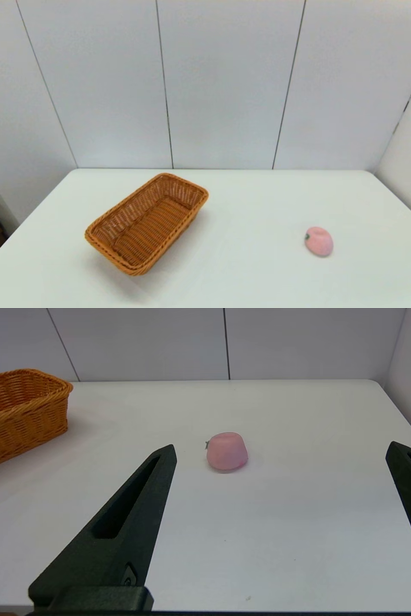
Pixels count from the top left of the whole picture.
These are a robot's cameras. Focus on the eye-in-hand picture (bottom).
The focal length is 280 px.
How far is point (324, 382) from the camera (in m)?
0.675
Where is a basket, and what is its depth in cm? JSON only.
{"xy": [19, 411], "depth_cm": 46.1}
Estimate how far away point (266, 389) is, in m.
0.659
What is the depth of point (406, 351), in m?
0.584
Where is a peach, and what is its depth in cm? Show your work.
Pixel: (227, 451)
Edge pixels: (206, 458), (245, 446)
Size in pixels = √((245 − 206)² + (458 − 446)²) = 41 px
Real size ≈ 6.5 cm
Distance from the camera = focal length × real size / size in pixels = 280 × 6.5 / 41 = 44.4 cm
